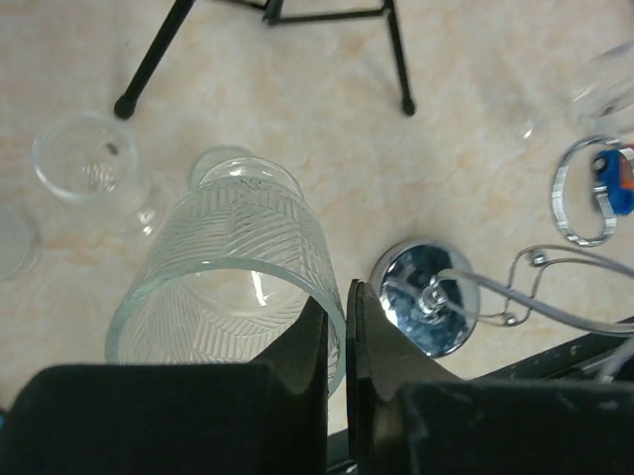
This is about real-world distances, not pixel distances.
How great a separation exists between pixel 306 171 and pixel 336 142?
2.12 inches

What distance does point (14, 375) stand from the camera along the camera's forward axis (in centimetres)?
41.3

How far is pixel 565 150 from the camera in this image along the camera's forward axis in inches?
24.10

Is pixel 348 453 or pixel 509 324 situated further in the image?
pixel 509 324

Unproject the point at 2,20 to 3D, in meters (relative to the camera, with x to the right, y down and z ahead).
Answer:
(-0.319, -0.221, 0.453)

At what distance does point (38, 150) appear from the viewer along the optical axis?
0.284 meters

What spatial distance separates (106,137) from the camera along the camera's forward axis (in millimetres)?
325

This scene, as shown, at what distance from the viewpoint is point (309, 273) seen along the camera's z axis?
12.3cm

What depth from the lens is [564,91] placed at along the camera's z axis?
0.627 metres

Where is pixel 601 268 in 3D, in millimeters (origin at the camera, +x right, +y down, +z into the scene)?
(419, 46, 599)

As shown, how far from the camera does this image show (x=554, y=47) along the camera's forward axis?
0.634m

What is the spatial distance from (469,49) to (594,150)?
253 millimetres

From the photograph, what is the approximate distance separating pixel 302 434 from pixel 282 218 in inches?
3.75

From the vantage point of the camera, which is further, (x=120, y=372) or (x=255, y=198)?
(x=255, y=198)

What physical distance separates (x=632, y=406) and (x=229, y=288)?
0.158 metres

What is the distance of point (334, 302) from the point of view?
0.387 ft

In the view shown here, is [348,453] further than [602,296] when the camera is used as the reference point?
No
